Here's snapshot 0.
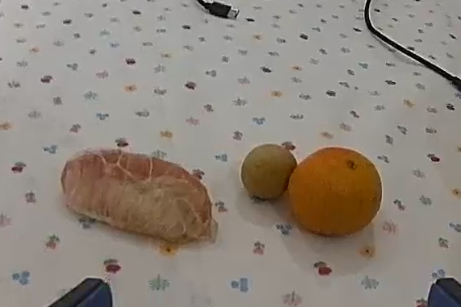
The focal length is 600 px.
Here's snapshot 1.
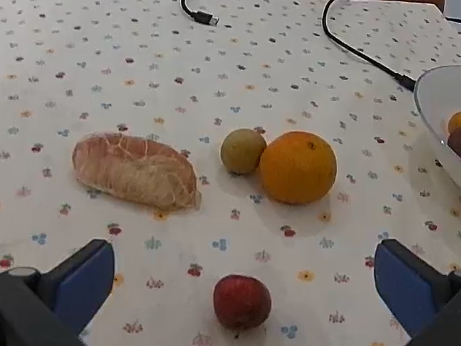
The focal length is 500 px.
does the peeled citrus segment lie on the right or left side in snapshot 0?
left
